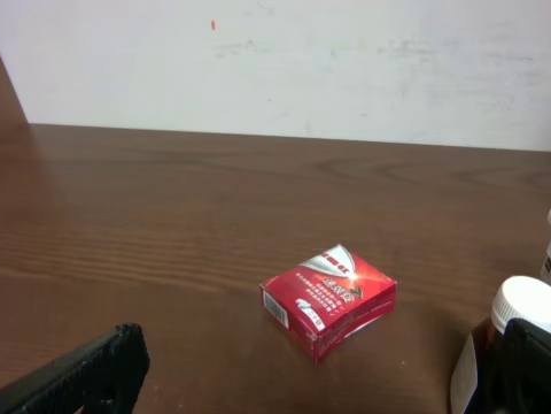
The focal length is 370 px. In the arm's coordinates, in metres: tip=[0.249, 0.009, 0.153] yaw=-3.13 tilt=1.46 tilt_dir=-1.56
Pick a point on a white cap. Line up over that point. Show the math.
White cap: at (527, 300)
Where the gripper would land: below the picture
Offset right in the picture ≈ 0.109 m
Offset up in the picture ≈ 0.068 m
Picture right, in the arm's axes = (cos(yaw), sin(yaw)) = (cos(-3.13), sin(-3.13)) = (-1.000, -0.012)
Picture up, in the arm's axes = (-sin(yaw), cos(yaw)) = (0.012, -1.000)
Move = offset right × picture right + offset up × picture up = 0.109 × (-1.000, -0.012) + 0.068 × (0.012, -1.000) = (-0.108, -0.069) m
New position = tip + move = (0.249, 0.009) + (-0.108, -0.069) = (0.141, -0.060) m
Distance to move = √((-0.108)² + (-0.069)²) = 0.128 m
Lined up before the move (within 0.02 m)? 0.128 ≥ 0.02, so no
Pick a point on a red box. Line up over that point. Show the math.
Red box: at (328, 297)
Where the gripper would land: below the picture
Offset right in the picture ≈ 0.017 m
Offset up in the picture ≈ 0.137 m
Picture right, in the arm's axes = (cos(yaw), sin(yaw)) = (cos(-3.13), sin(-3.13)) = (-1.000, -0.012)
Picture up, in the arm's axes = (-sin(yaw), cos(yaw)) = (0.012, -1.000)
Move = offset right × picture right + offset up × picture up = 0.017 × (-1.000, -0.012) + 0.137 × (0.012, -1.000) = (-0.015, -0.137) m
New position = tip + move = (0.249, 0.009) + (-0.015, -0.137) = (0.234, -0.128) m
Distance to move = √((-0.015)² + (-0.137)²) = 0.138 m
Lined up before the move (within 0.02 m)? 0.138 ≥ 0.02, so no
